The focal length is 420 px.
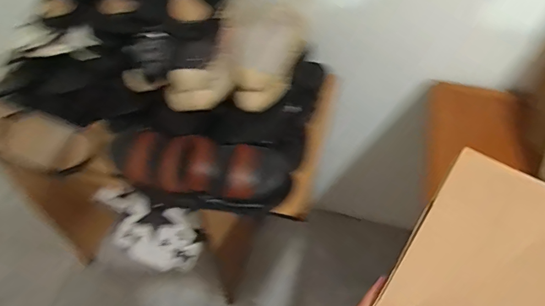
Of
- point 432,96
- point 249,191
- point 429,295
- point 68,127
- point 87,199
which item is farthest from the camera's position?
point 87,199

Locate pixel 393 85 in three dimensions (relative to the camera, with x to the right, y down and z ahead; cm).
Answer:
(29.4, -16.5, 102.5)

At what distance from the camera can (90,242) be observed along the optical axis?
1424mm

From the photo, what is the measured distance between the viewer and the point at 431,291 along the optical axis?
1.286ft

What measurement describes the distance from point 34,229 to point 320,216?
3.276 feet

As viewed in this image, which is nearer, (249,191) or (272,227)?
(249,191)

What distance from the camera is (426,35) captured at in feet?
3.125

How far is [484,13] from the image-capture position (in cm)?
88.8

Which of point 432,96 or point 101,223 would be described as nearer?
point 432,96

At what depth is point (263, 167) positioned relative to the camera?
0.771m

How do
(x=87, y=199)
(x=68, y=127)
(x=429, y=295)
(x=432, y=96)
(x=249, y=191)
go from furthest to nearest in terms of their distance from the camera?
1. (x=87, y=199)
2. (x=432, y=96)
3. (x=68, y=127)
4. (x=249, y=191)
5. (x=429, y=295)

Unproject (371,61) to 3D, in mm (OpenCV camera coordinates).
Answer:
(237, -219, 1008)

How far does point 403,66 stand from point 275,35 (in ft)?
1.331

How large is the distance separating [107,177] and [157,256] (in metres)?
0.428

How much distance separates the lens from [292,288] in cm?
146.3

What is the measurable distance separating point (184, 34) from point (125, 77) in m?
0.163

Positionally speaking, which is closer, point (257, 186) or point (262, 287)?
point (257, 186)

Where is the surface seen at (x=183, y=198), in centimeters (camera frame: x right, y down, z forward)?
(-15.9, 8.2, 75.5)

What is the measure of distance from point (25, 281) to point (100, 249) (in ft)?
0.763

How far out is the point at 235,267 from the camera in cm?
142.6

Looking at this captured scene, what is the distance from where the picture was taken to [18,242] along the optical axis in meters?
1.439

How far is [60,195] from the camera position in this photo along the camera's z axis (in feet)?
4.425

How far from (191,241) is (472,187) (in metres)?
0.948
